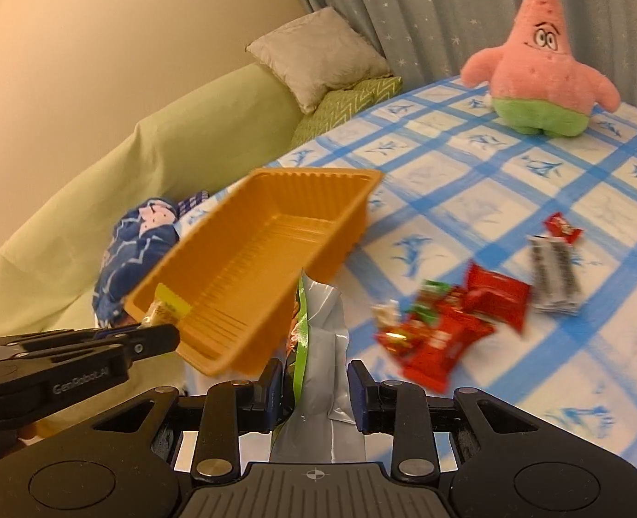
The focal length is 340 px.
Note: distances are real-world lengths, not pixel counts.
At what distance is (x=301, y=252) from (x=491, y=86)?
1.235 feet

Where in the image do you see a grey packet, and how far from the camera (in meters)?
(553, 275), 0.242 meters

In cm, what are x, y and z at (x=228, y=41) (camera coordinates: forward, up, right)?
(133.7, 102.5, -41.2)

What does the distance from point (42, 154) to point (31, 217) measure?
0.318m

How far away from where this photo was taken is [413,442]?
63 millimetres

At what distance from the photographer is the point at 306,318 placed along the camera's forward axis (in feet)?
0.482

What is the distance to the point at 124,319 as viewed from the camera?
3.193 feet

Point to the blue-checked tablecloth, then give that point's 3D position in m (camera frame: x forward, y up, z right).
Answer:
[545,188], at (0.343, 0.090, 0.272)

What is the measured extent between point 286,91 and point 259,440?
4.445 feet

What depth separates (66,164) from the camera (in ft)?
4.140

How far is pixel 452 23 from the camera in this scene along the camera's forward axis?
79.6 centimetres

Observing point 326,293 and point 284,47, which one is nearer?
point 326,293

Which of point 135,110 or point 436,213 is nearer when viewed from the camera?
point 436,213

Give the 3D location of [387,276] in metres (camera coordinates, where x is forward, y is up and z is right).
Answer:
(0.340, -0.017, 0.069)

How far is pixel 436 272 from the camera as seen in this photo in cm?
32.1

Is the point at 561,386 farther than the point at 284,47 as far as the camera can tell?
No

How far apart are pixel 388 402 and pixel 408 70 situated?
53.61 inches

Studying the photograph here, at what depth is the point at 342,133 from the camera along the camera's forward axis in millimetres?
640

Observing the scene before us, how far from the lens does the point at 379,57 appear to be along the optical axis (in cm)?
122.0
